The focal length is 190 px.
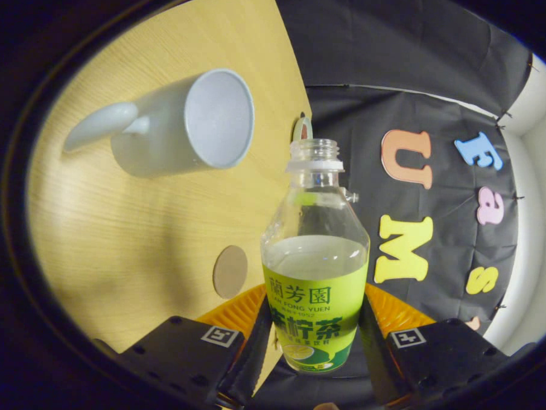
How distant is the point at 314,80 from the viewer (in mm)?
787

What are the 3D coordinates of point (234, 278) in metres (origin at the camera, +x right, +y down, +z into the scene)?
(-0.084, 0.166, 0.364)

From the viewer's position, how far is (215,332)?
6.9 cm

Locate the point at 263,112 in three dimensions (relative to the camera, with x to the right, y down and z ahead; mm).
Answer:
(-36, -265, 437)

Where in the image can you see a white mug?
(180,125)

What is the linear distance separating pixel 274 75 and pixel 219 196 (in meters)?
0.427

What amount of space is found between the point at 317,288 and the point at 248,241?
355mm

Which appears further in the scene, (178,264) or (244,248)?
(244,248)

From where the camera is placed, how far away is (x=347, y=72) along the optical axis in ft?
2.249

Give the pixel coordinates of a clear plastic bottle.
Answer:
(315,251)

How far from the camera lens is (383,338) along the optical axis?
5.8cm

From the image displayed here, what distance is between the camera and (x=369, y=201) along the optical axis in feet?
2.417

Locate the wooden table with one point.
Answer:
[125, 244]

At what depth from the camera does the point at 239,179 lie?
383 mm

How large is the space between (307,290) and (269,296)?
0.031 metres

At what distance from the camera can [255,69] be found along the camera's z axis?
0.341 meters

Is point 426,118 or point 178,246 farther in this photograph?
point 426,118

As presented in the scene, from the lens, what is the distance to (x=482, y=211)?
54.6cm

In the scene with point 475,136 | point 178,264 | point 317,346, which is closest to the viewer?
point 317,346

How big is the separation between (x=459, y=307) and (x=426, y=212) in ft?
2.238

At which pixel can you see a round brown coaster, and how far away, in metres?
(230, 271), 0.351 metres
